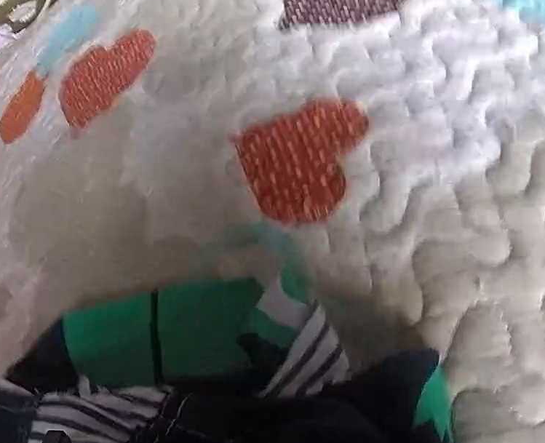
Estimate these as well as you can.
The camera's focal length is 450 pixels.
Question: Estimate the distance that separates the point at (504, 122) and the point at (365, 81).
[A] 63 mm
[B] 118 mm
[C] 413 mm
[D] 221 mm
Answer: [A]

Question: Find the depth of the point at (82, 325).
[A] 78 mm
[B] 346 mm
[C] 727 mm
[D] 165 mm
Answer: [D]

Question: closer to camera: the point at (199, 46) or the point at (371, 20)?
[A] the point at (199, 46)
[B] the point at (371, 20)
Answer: [B]

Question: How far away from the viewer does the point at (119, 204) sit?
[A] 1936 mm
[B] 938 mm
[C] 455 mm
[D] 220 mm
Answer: [D]

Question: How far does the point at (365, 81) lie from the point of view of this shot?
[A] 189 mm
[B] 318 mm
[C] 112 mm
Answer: [A]

